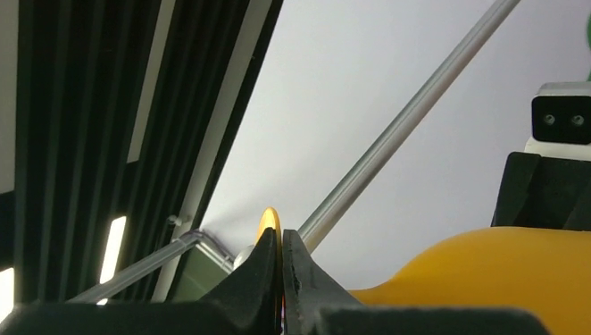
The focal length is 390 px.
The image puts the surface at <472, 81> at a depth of 0.65 metres.
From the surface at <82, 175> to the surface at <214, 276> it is 1.58 metres.
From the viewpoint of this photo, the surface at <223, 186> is 1.02 metres away.
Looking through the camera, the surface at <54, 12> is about 1.53 metres away.
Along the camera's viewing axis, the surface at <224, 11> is 2.30 metres out.
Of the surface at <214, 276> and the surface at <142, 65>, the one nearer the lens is the surface at <142, 65>.
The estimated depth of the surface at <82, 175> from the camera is 2.13 metres.
